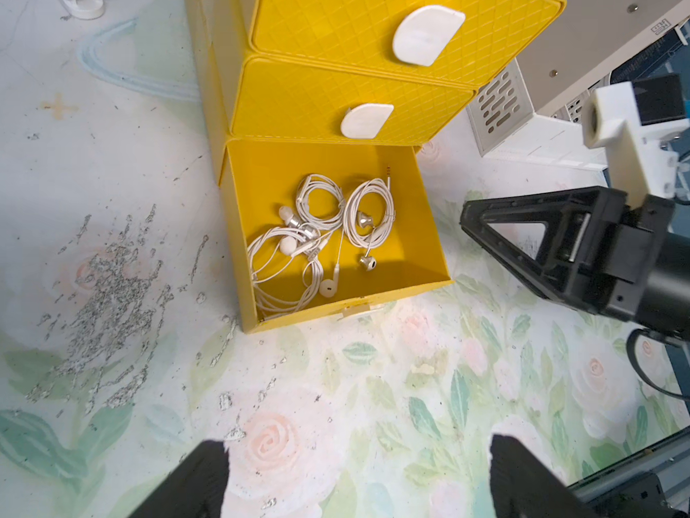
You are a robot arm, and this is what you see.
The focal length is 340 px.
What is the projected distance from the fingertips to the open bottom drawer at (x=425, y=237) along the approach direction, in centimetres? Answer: About 25.1cm
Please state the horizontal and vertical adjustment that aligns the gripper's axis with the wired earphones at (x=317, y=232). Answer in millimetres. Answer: Left: 37mm and down: 46mm
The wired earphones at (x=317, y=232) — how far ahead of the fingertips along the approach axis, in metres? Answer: About 0.232m
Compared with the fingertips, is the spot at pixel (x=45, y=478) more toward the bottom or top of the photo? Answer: Bottom
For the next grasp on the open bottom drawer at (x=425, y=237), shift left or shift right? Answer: Right
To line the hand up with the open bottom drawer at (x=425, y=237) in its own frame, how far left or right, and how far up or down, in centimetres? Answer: Right: 6.9cm and down: 6.0cm
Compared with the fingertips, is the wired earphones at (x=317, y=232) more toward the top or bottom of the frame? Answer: Top
